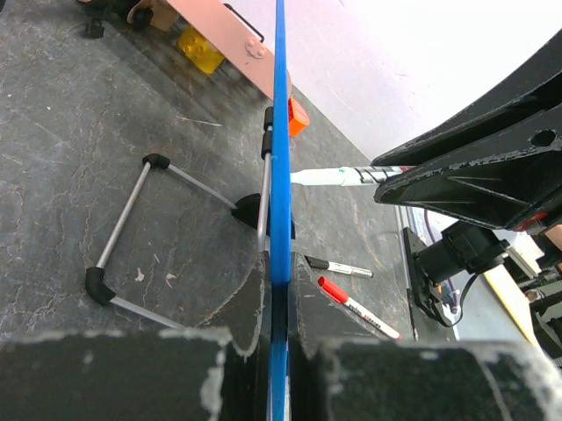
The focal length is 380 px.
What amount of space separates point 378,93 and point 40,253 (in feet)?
2.38

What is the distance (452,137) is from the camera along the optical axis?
0.19 metres

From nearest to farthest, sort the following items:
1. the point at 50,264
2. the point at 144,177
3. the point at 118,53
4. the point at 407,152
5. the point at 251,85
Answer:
the point at 407,152, the point at 50,264, the point at 144,177, the point at 118,53, the point at 251,85

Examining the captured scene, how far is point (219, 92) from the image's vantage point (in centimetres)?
52.4

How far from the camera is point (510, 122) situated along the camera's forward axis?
0.19 metres

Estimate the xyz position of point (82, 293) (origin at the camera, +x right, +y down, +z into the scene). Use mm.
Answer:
(-123, 52, 237)

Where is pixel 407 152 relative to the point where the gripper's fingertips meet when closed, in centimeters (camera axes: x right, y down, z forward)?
(6.6, -5.0, 5.0)

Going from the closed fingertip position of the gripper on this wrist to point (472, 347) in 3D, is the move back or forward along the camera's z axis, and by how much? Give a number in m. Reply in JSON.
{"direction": "back", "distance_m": 0.117}

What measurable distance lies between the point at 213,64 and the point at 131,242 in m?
0.32

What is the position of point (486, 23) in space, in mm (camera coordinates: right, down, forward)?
(386, -352, 702)

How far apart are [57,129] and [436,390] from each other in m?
0.33

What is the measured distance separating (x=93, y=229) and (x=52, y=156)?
64 millimetres

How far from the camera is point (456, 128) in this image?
19.0cm

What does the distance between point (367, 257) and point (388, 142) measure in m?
0.40

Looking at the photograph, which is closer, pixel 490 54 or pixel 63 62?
pixel 63 62

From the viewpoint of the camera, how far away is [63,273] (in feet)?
0.77

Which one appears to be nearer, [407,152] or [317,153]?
[407,152]

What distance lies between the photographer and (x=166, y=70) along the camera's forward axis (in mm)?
456

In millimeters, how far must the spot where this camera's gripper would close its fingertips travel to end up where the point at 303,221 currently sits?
334

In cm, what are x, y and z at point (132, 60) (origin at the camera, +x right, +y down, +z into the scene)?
(-16.4, -16.6, 42.0)

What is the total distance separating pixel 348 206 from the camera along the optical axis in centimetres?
61.0

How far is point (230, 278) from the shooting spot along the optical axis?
0.34 m

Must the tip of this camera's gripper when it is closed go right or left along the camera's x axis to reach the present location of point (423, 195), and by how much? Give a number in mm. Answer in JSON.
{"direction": "right", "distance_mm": 77}

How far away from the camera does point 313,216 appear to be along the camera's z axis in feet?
1.68

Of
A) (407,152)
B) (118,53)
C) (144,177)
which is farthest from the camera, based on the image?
(118,53)

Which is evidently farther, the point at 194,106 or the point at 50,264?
the point at 194,106

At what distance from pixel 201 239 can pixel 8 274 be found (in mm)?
148
